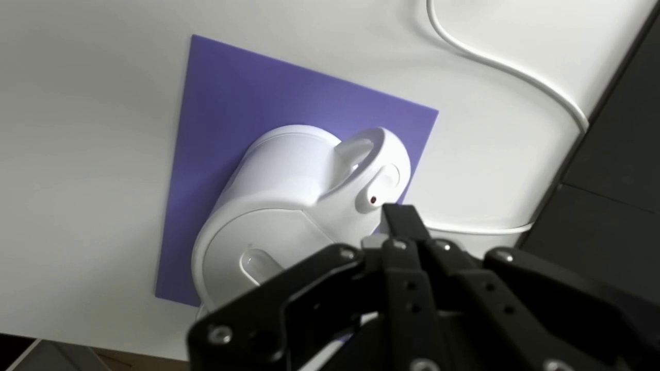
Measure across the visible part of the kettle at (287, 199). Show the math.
Actual size ≈ 15.6 cm
Endpoints: (196, 240), (404, 148)
Size in pixels = √((404 - 196)² + (240 - 148)²) = 227 px
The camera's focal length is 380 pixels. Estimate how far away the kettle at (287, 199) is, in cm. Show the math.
Distance from the camera = focal length · actual size / size in pixels = 380 · 15.6 / 227 = 26.1 cm
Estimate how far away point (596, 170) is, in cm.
40.5
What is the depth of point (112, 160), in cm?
41.8
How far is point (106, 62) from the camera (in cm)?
37.9
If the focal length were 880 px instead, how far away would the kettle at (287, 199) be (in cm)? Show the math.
Distance from the camera = focal length · actual size / size in pixels = 880 · 15.6 / 227 = 60.5 cm
